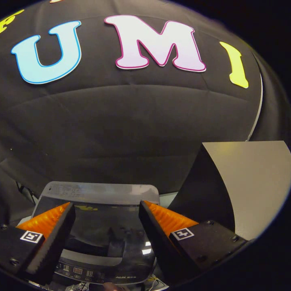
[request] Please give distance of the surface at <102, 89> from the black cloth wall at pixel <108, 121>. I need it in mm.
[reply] 149mm
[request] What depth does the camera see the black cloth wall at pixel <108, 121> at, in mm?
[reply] 509mm
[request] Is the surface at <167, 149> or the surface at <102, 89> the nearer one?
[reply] the surface at <102, 89>
